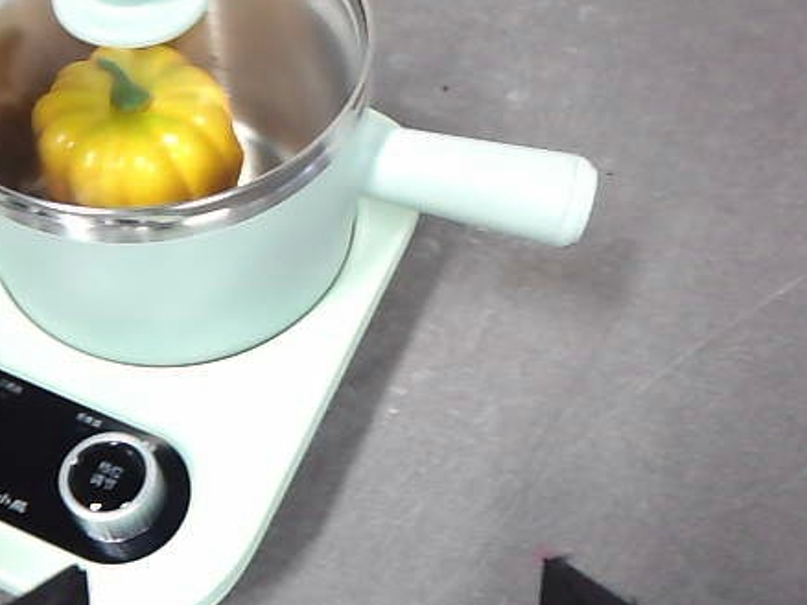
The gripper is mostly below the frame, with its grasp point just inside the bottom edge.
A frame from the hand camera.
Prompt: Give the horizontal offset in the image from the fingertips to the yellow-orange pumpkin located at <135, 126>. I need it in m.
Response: 0.067 m left to line up with the yellow-orange pumpkin located at <135, 126>.

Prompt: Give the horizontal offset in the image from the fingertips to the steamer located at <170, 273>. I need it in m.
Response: 0.046 m left to line up with the steamer located at <170, 273>.

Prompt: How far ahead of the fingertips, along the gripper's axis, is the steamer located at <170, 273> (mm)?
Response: Approx. 161 mm.

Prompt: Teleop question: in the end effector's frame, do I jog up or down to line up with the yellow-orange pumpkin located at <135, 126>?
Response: For pointing at the yellow-orange pumpkin located at <135, 126>, the required vertical shift in gripper coordinates is up.

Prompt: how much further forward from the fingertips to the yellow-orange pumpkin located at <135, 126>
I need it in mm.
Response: 227 mm forward.

